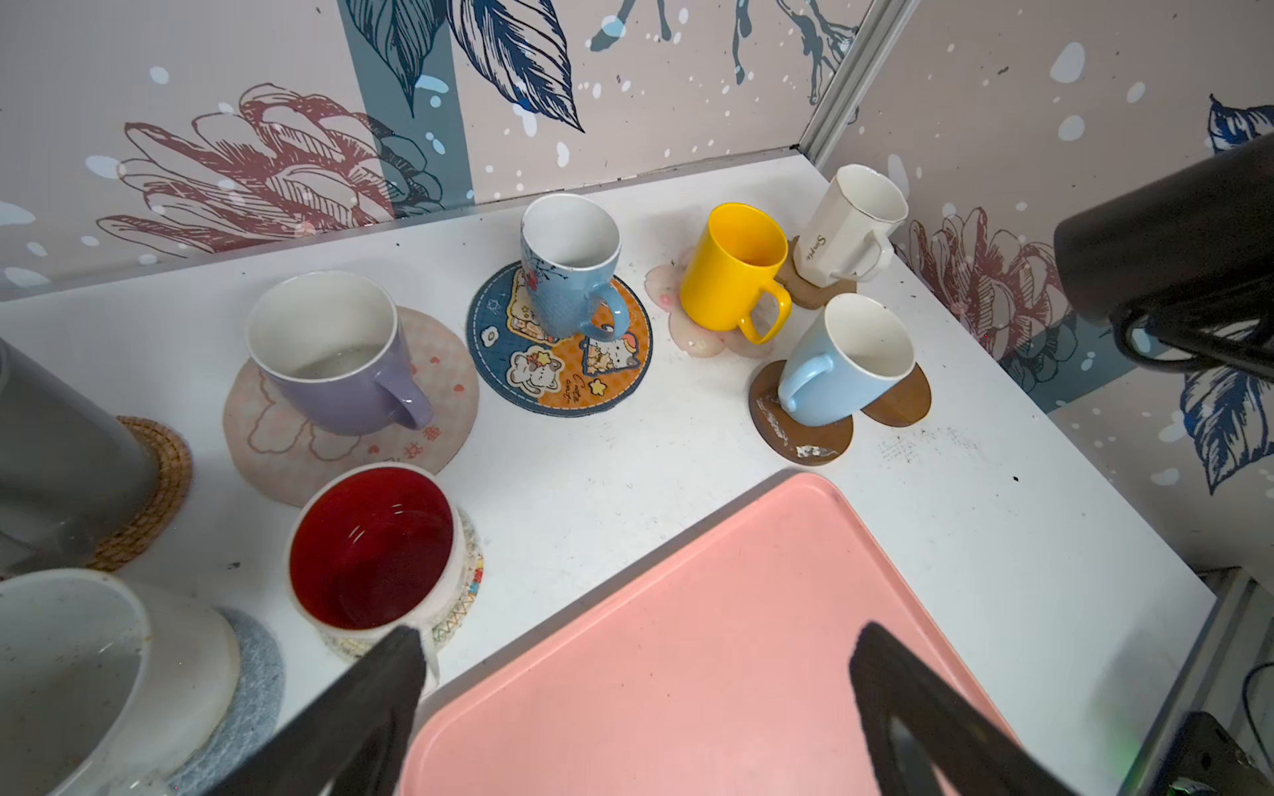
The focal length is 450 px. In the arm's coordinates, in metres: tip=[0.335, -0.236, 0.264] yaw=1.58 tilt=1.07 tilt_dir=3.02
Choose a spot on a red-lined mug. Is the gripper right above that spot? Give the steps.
Red-lined mug: at (375, 544)
Spot straight below the gripper: (548, 686)
Gap right in the image ≈ -0.124 m
Gap up in the image ≈ 0.075 m
Image right, in the arm's axes = (cos(yaw), sin(yaw)) = (cos(1.58), sin(1.58)) = (-0.009, 1.000)
Image up, in the arm's axes = (-sin(yaw), cos(yaw)) = (-1.000, -0.009)
Move = gap right * image right + gap up * image up = -0.124 * (-0.009, 1.000) + 0.075 * (-1.000, -0.009) = (-0.074, -0.125) m
New position = tip + move = (0.335, -0.236) + (-0.074, -0.125) = (0.261, -0.361) m
Length of the move = sqrt((-0.074)^2 + (-0.125)^2) = 0.145 m
Lined up (within 0.02 m)? 0.145 >= 0.02, so no
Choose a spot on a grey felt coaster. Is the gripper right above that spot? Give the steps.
Grey felt coaster: at (257, 681)
Spot straight below the gripper: (548, 686)
Gap right in the image ≈ -0.169 m
Gap up in the image ≈ 0.002 m
Image right, in the arm's axes = (cos(yaw), sin(yaw)) = (cos(1.58), sin(1.58)) = (-0.009, 1.000)
Image up, in the arm's axes = (-sin(yaw), cos(yaw)) = (-1.000, -0.009)
Move = gap right * image right + gap up * image up = -0.169 * (-0.009, 1.000) + 0.002 * (-1.000, -0.009) = (0.000, -0.169) m
New position = tip + move = (0.335, -0.236) + (0.000, -0.169) = (0.335, -0.405) m
Length of the move = sqrt(0.000^2 + (-0.169)^2) = 0.169 m
Lined up (within 0.02 m)? 0.169 >= 0.02, so no
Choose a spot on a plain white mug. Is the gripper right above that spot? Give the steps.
Plain white mug: at (104, 674)
Spot straight below the gripper: (548, 686)
Gap right in the image ≈ -0.237 m
Gap up in the image ≈ 0.003 m
Image right, in the arm's axes = (cos(yaw), sin(yaw)) = (cos(1.58), sin(1.58)) = (-0.009, 1.000)
Image up, in the arm's axes = (-sin(yaw), cos(yaw)) = (-1.000, -0.009)
Move = gap right * image right + gap up * image up = -0.237 * (-0.009, 1.000) + 0.003 * (-1.000, -0.009) = (-0.001, -0.237) m
New position = tip + move = (0.335, -0.236) + (-0.001, -0.237) = (0.334, -0.473) m
Length of the move = sqrt((-0.001)^2 + (-0.237)^2) = 0.237 m
Lined up (within 0.02 m)? 0.237 >= 0.02, so no
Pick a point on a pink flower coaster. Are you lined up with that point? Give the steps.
Pink flower coaster: at (695, 337)
Spot straight below the gripper: (548, 686)
Gap right in the image ≈ 0.126 m
Gap up in the image ≈ 0.295 m
Image right, in the arm's axes = (cos(yaw), sin(yaw)) = (cos(1.58), sin(1.58)) = (-0.009, 1.000)
Image up, in the arm's axes = (-sin(yaw), cos(yaw)) = (-1.000, -0.009)
Move = gap right * image right + gap up * image up = 0.126 * (-0.009, 1.000) + 0.295 * (-1.000, -0.009) = (-0.296, 0.123) m
New position = tip + move = (0.335, -0.236) + (-0.296, 0.123) = (0.039, -0.113) m
Length of the move = sqrt((-0.296)^2 + 0.123^2) = 0.321 m
Lined up (within 0.02 m)? 0.321 >= 0.02, so no
